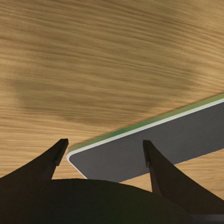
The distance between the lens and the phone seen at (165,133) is 14 centimeters.
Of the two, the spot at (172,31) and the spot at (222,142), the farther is the spot at (222,142).
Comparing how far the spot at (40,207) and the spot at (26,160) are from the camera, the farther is the spot at (26,160).
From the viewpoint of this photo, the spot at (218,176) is 22 centimeters away.
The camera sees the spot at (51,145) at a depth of 14 centimeters.
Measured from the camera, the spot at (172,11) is 9 centimeters away.
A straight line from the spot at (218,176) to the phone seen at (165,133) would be 15 centimeters long.
